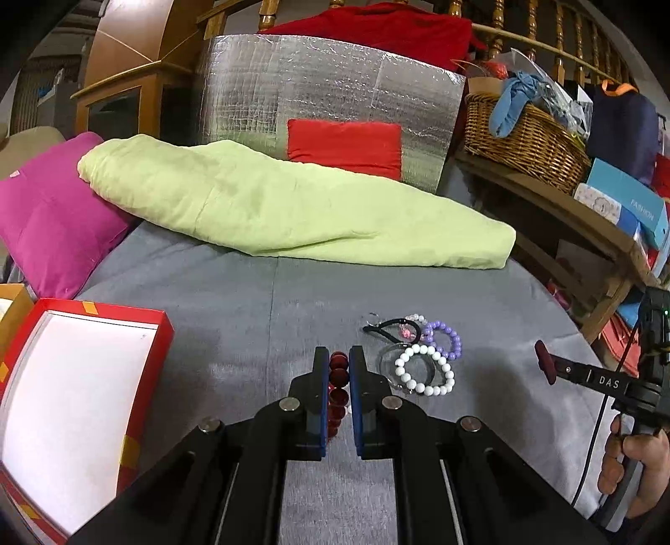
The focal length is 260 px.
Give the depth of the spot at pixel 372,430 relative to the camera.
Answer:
7.0 centimetres
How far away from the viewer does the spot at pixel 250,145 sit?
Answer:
83.0 centimetres
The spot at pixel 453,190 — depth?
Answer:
100.3 centimetres
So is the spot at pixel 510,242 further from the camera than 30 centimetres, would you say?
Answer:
yes
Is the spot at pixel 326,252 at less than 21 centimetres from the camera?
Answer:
no
